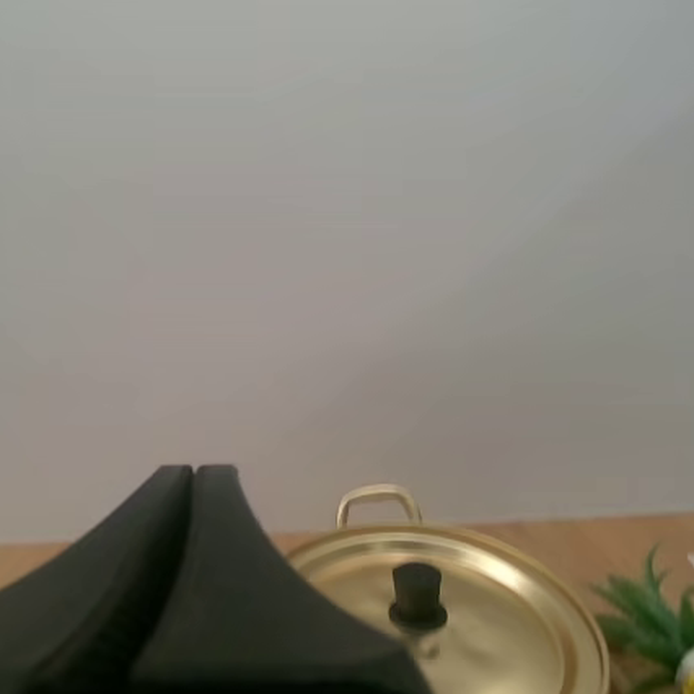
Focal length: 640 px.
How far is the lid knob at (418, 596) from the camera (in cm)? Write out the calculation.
Actual size ≈ 3.1 cm
Edge pixels: (418, 562), (418, 631)
Size in the image = 631 - 562 = 69 px
Distance from the camera = focal length × actual size / size in the image = 640 × 3.1 / 69 = 28.8 cm
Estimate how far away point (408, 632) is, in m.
0.30
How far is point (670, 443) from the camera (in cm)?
50.0
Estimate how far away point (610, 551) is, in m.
0.47
